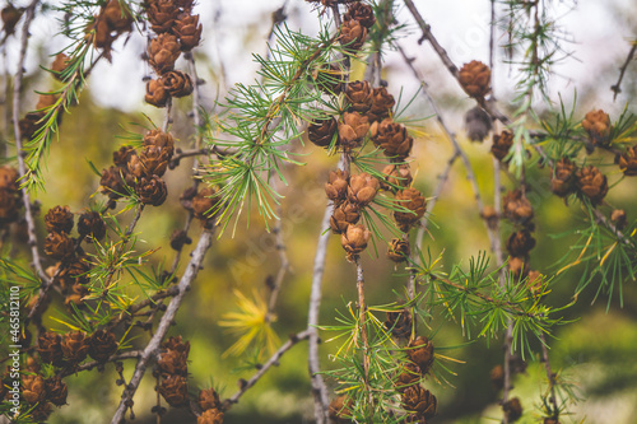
What is the longest measurement of the small pinecone at (x=412, y=205)? A rough figure will do.

2cm

From this vantage point, how far off is the small pinecone at (x=412, y=205)? A rough figure will do.

30cm

